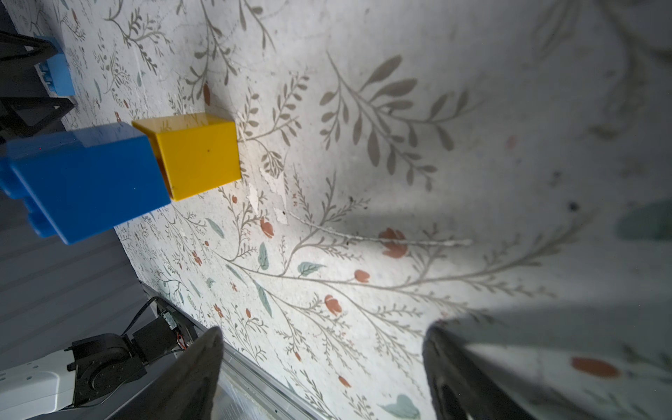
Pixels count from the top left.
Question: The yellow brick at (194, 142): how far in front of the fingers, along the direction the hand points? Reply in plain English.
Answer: For the fingertips to be even with the yellow brick at (194, 142), the arm must advance 5.3 cm.

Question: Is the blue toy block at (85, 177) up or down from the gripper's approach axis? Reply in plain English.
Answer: For pointing at the blue toy block at (85, 177), the required vertical shift in the gripper's own frame is up.

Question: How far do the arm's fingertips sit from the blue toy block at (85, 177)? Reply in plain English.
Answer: The straight-line distance between the gripper tips and the blue toy block at (85, 177) is 11.0 cm.

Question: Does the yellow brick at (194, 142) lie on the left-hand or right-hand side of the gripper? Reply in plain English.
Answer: Measured against the claw, the yellow brick at (194, 142) lies left.

